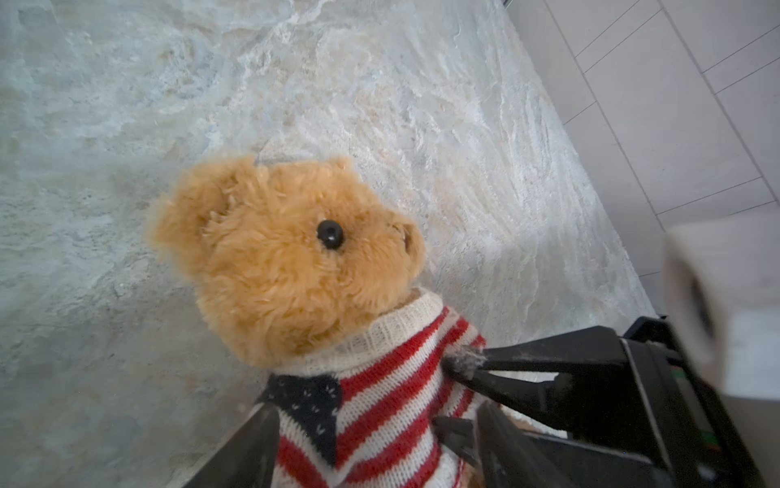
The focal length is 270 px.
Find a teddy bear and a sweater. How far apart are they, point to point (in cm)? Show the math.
Teddy bear: at (302, 261), depth ≈ 11.9 cm
Sweater: at (358, 400), depth ≈ 12.1 cm
Offset across the image ≈ 6.3 cm
Depth offset = 12.1 - 11.9 = 0.2 cm
Total distance = √(offset across the image² + depth offset²) = √(6.3² + 0.2²) = 6.3 cm
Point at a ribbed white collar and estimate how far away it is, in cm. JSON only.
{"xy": [399, 324], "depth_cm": 13.9}
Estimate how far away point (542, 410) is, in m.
0.149
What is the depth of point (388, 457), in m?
0.114
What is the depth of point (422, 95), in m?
0.359
